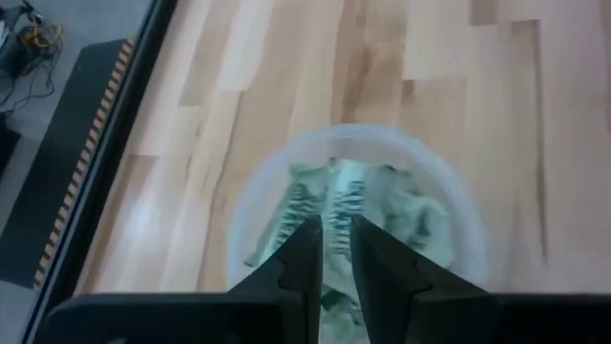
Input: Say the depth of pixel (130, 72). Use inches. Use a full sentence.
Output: From where the picture was taken, pixel (130, 72) is about 13.0 in away.
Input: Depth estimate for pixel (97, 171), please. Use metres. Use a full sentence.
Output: The z-distance from the camera to pixel (97, 171) is 0.301 m.
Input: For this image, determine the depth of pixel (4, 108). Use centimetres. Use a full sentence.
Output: Pixel (4, 108) has a depth from the camera of 217.4 cm.
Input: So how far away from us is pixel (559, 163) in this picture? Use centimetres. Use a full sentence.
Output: Along the camera's viewing axis, pixel (559, 163) is 17.9 cm out.
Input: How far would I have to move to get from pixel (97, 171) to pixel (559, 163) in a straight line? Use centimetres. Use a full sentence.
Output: Going straight from pixel (97, 171) to pixel (559, 163) covers 37.4 cm.
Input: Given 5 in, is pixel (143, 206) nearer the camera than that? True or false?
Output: false
